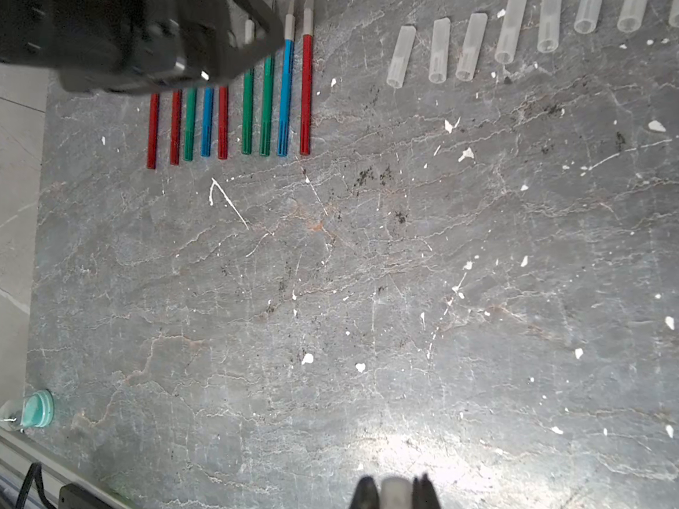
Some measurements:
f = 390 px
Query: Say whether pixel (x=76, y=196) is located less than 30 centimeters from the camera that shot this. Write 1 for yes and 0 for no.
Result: 0
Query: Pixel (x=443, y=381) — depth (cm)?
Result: It's roughly 26.4 centimeters from the lens.
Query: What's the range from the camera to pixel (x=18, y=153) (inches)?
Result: It's 25.8 inches away.
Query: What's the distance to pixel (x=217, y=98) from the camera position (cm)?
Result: I'd estimate 41.1 centimeters.
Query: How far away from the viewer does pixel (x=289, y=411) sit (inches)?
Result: Estimated at 13.3 inches.
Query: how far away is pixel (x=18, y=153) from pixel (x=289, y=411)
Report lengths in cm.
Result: Looks like 58.5 centimeters.
